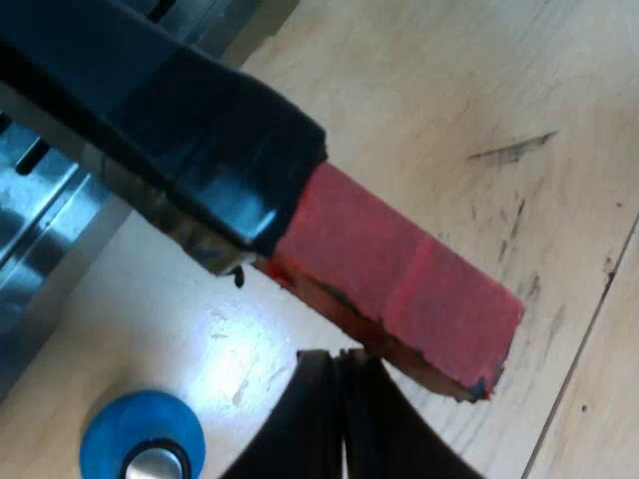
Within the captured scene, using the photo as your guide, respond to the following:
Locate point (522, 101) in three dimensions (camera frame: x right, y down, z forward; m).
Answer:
(0.117, -0.093, 0.366)

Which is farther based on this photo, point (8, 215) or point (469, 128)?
point (469, 128)

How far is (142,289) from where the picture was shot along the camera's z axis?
0.27 metres

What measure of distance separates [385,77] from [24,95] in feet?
0.89

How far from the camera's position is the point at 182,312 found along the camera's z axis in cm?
27.7

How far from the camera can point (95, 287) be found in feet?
0.87

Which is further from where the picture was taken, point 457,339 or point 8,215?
point 8,215

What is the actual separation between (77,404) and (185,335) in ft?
0.17

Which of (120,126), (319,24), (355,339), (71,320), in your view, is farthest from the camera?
(319,24)

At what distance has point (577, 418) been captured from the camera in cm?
33.7

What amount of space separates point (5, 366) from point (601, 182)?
1.096ft

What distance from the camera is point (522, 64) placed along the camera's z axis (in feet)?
1.22

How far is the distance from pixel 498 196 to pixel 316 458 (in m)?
0.29

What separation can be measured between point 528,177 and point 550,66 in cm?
7.8

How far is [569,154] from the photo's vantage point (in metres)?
0.37

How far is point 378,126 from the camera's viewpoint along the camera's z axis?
0.33 m

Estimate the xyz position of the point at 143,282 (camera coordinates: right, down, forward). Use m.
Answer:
(-0.083, 0.013, 0.273)

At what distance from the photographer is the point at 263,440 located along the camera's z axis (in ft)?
0.27

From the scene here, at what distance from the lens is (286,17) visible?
12.52 inches

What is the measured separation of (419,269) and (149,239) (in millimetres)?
202

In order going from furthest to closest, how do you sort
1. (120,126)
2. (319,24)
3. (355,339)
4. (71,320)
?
1. (319,24)
2. (71,320)
3. (355,339)
4. (120,126)

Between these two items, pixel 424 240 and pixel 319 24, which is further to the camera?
pixel 319 24

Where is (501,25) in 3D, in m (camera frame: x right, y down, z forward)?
(0.106, -0.141, 0.373)
